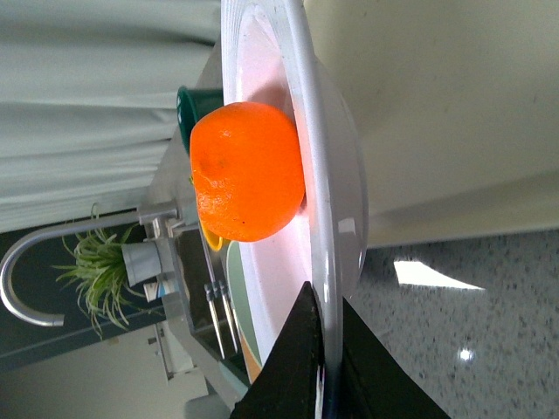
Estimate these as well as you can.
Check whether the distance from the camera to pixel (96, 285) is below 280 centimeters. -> Yes.
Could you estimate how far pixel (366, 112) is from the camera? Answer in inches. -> 8.5 inches.
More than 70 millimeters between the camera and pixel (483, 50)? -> Yes.
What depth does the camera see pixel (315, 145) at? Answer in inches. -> 2.6 inches.
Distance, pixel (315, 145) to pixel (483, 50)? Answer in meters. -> 0.124 meters.
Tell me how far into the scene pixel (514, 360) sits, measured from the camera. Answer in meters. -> 0.167 meters.
